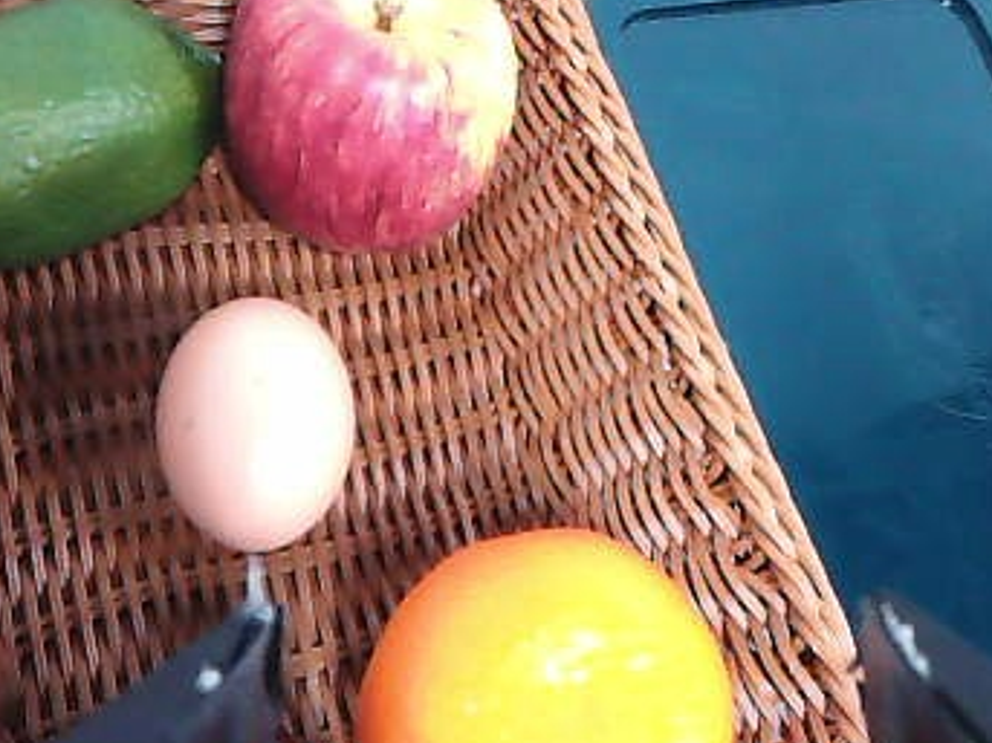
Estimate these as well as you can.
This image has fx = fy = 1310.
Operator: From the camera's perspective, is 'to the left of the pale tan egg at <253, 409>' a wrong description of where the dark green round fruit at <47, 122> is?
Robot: no
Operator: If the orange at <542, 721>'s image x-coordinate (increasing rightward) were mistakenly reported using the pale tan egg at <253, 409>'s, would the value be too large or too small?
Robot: too small
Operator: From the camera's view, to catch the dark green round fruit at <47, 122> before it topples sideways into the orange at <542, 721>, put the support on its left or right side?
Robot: right
